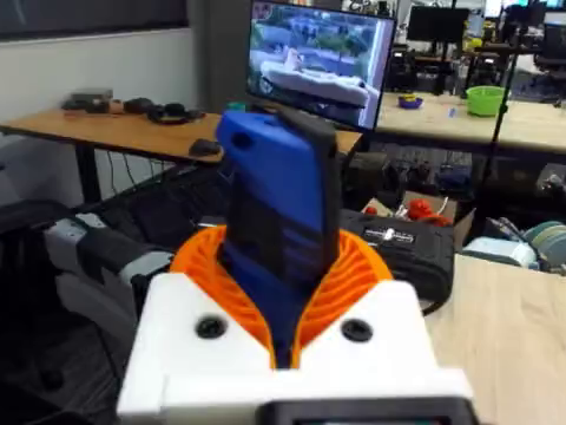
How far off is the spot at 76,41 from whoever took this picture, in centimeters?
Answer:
Approximately 260.8 cm.
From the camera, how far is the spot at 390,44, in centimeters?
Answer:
Approximately 137.7 cm.
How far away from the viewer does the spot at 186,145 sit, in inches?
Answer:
Approximately 73.2 in.
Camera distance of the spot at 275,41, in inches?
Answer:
Approximately 66.3 in.
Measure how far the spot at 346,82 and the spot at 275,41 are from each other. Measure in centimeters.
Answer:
Approximately 36.6 cm.
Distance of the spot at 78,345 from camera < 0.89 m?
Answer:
No.
